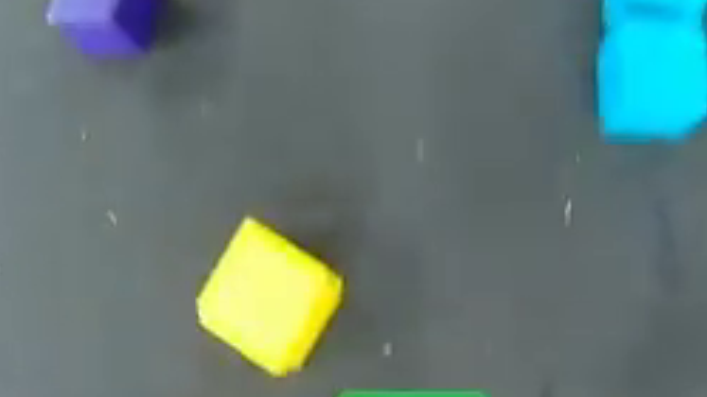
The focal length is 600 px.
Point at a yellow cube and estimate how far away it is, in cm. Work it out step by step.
Location: (271, 296)
Edge pixels: (236, 349), (300, 251)
Size in the image = √((300 - 236)² + (349 - 251)²) = 117 px
Actual size ≈ 3.4 cm
Depth = focal length · actual size / size in the image = 600 · 3.4 / 117 = 17.4 cm
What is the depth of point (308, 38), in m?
0.207
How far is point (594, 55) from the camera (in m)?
0.207
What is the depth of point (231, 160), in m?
0.201
